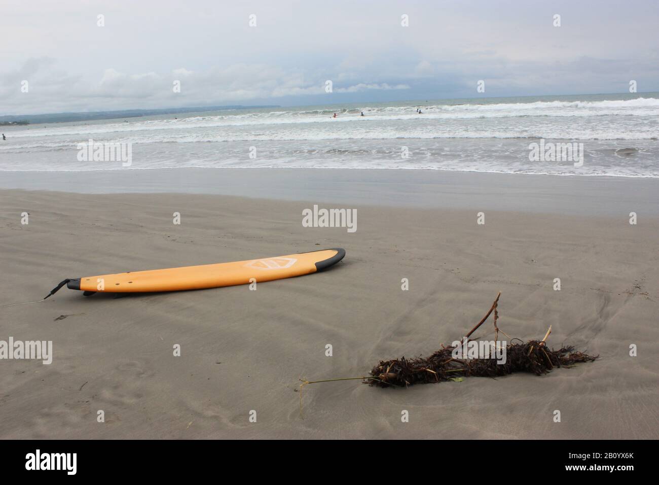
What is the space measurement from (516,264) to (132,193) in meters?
7.35

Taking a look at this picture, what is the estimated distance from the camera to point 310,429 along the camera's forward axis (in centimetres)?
228

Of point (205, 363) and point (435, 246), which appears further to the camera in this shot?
point (435, 246)

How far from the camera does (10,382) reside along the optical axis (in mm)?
2750

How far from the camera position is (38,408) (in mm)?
2480

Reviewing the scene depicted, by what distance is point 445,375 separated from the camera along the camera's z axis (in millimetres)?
2715

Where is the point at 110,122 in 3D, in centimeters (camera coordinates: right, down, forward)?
(-2741, -1509, 5709)

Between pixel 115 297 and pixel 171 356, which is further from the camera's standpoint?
pixel 115 297

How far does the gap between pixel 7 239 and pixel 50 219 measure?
1168 millimetres

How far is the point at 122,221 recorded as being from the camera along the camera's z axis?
6.73 metres

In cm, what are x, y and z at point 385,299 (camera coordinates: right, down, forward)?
(47, 48, 386)

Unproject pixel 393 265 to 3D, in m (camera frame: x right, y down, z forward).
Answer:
(0.66, 0.23, 4.69)

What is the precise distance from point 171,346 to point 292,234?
293cm

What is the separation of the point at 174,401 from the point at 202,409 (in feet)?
0.63

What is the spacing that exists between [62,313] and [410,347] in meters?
2.82

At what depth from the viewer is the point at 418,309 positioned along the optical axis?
3.65m

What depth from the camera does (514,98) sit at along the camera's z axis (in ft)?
200

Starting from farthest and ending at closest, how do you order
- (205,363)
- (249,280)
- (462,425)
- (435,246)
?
(435,246) > (249,280) > (205,363) > (462,425)

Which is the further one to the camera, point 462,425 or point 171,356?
point 171,356

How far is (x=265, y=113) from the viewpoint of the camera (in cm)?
4372

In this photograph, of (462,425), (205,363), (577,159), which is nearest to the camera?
(462,425)

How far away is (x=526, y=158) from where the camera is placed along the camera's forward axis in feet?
36.8

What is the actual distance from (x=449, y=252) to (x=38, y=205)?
7.12 m
